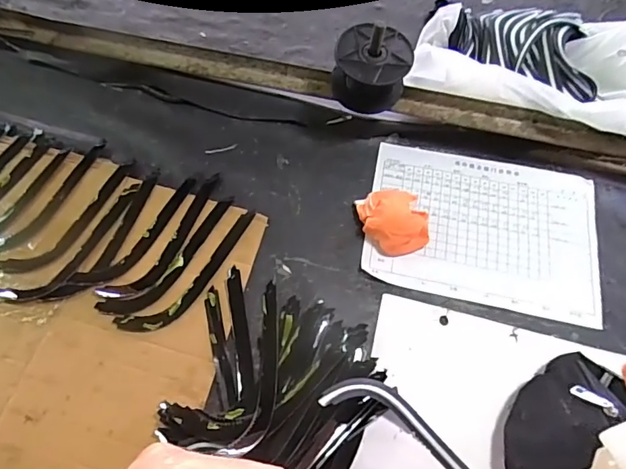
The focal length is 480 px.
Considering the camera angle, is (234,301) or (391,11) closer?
(234,301)

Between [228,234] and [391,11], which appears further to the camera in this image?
[391,11]

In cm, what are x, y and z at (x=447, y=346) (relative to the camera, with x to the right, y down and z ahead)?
(15.7, 13.2, 57.8)

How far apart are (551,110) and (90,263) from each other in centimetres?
61.6

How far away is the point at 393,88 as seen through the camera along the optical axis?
0.64 meters

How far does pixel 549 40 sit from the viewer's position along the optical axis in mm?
723

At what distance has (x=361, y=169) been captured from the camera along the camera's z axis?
67.5 cm

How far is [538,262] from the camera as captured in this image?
631 millimetres

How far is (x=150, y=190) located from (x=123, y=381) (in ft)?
0.82

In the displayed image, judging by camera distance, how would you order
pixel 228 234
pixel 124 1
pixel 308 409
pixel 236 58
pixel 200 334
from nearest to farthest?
1. pixel 308 409
2. pixel 200 334
3. pixel 228 234
4. pixel 236 58
5. pixel 124 1

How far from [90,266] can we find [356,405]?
14.12 inches

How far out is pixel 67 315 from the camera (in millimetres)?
553

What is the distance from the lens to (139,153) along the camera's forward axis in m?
0.66

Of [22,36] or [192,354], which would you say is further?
[22,36]

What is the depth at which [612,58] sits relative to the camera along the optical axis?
745mm

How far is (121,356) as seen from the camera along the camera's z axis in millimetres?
535

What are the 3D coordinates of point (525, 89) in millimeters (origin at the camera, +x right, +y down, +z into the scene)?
(277, -191, 651)

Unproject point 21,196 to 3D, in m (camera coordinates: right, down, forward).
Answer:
(-0.396, -0.051, 0.620)

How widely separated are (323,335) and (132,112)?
0.44m

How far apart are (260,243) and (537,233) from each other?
36.3 cm

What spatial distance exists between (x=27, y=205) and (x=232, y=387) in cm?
37.0

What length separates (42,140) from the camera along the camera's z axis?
2.117 feet

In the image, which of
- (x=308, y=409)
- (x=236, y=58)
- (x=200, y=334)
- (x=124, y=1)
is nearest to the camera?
(x=308, y=409)
